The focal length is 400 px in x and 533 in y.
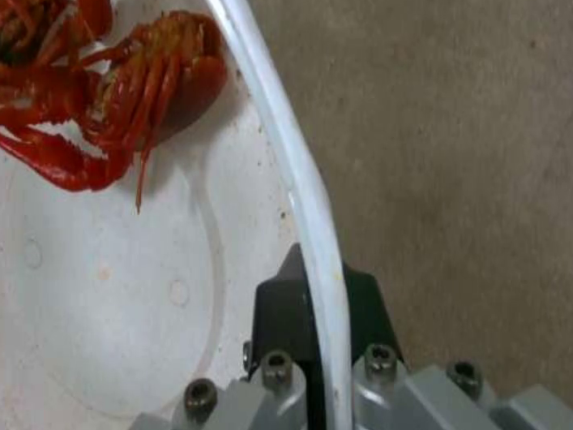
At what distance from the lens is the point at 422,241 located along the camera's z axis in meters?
0.68

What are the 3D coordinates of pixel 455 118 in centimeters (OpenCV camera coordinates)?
(27.3, -11.6, 64.5)

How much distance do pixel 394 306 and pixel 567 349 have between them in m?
0.27

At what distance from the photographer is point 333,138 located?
704mm

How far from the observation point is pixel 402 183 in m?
0.68

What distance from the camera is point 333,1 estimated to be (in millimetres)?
668

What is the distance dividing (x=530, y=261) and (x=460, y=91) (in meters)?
0.23

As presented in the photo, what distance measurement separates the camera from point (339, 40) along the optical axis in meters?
0.68

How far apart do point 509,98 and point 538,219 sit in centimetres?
15.0

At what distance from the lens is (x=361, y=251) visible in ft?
2.33

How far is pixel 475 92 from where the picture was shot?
2.075ft

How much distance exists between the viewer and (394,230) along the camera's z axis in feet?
2.27

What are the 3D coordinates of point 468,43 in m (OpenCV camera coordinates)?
(0.284, -0.200, 0.625)

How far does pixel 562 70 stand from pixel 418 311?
1.158 feet

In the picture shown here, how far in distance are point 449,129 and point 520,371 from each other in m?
0.33

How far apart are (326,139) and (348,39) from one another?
0.426 ft

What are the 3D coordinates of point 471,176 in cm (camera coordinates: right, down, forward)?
(30.1, -4.6, 64.8)

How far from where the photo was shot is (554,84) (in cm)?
60.0
